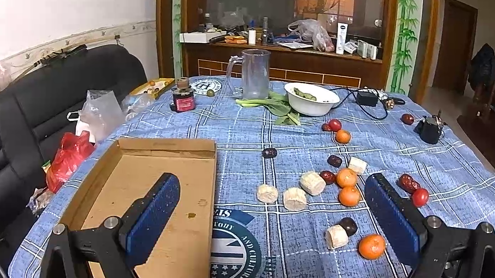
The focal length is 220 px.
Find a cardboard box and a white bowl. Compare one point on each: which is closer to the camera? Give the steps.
Cardboard box: at (175, 274), depth ≈ 17.4 cm
White bowl: at (322, 107), depth ≈ 54.0 cm
Comparison: 17.4 < 54.0
Closer: cardboard box
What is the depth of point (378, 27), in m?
1.098
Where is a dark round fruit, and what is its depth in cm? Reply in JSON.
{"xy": [349, 226], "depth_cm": 24.0}
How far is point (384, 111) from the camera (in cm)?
64.4
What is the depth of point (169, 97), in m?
0.616
